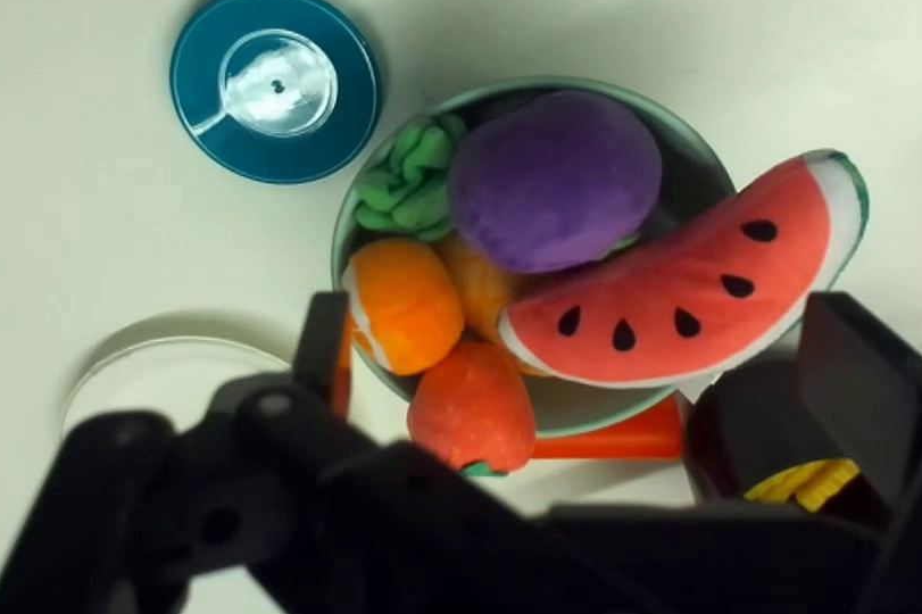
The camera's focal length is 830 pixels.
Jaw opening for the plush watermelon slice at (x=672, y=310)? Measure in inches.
~1.9in
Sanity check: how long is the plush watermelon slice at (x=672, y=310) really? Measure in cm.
~12.0cm
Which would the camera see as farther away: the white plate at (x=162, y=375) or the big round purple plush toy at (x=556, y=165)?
the white plate
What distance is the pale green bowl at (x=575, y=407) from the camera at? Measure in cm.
~35.7cm
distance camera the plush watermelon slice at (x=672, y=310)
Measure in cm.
~28.8cm
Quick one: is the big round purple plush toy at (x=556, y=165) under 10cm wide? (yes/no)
yes
